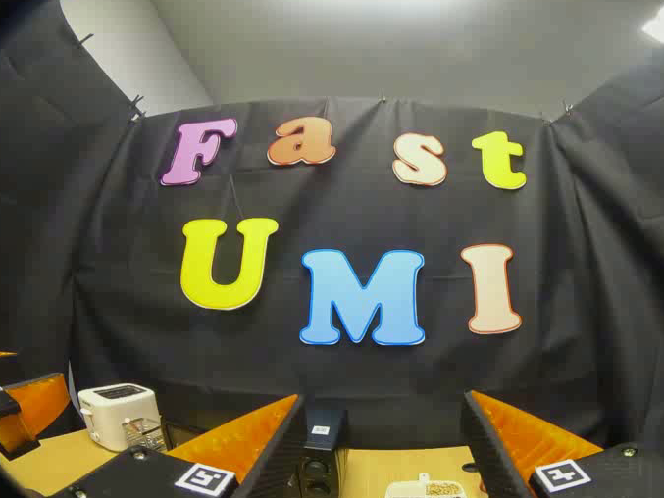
### is the spot at pixel (461, 317) more distant from the lens than the spot at pixel (126, 289)
no

### Estimate depth: the spot at pixel (218, 299). Round it.
87 cm

### What's the distance from my viewpoint to the spot at pixel (123, 302)? Round it.
88 cm

### Find the depth of the spot at pixel (426, 128). Round it.
104 cm

